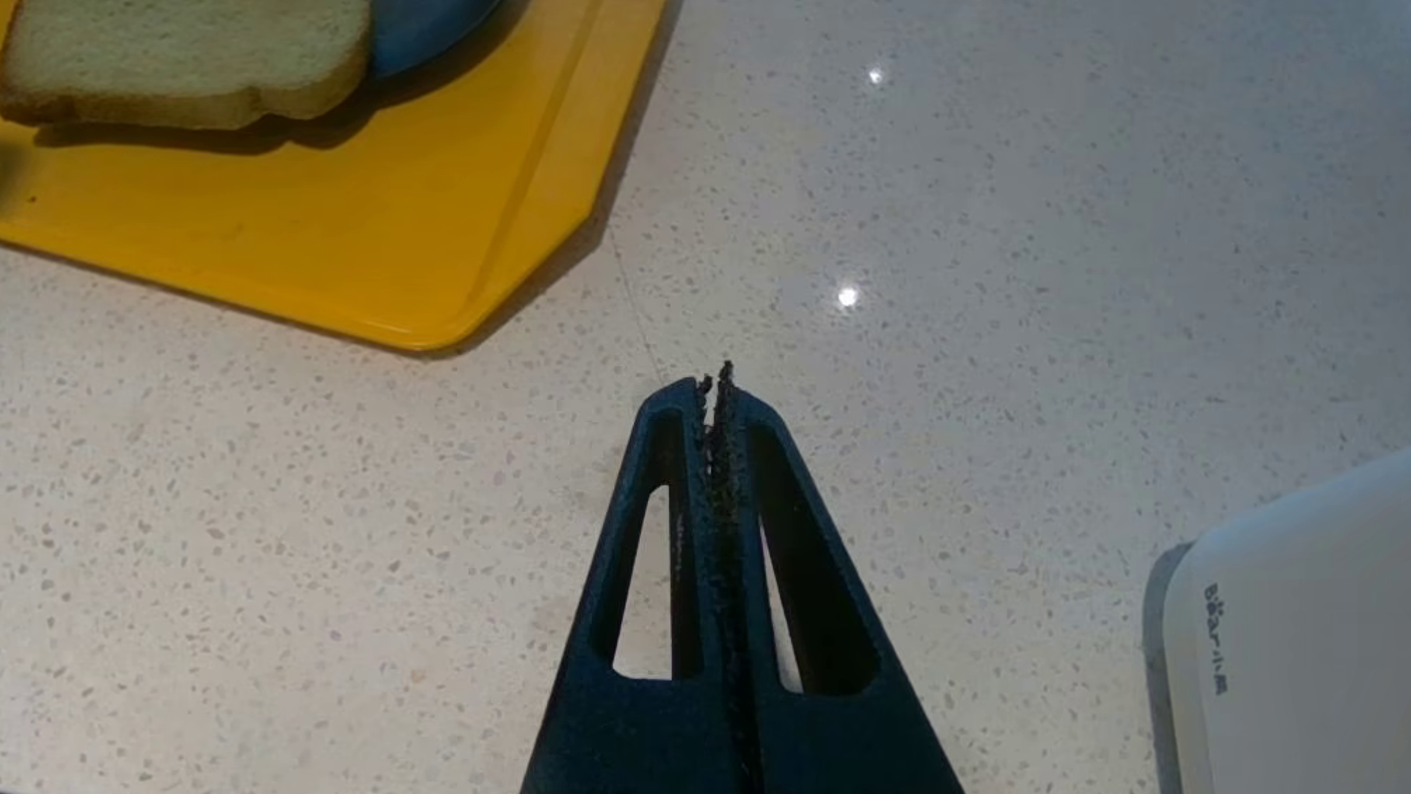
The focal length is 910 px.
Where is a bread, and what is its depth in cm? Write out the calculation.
Position in the image: (199, 39)
Opposite edges: (6, 39), (369, 39)
Size in pixels = 369 - 6 = 363 px
Real size ≈ 13.1 cm
Distance = focal length * real size / size in pixels = 910 * 13.1 / 363 = 32.8 cm
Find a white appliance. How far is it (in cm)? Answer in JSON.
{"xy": [1340, 594], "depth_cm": 23.8}
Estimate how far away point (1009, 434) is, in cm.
33.2
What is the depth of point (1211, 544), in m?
0.29
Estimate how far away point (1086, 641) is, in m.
0.31
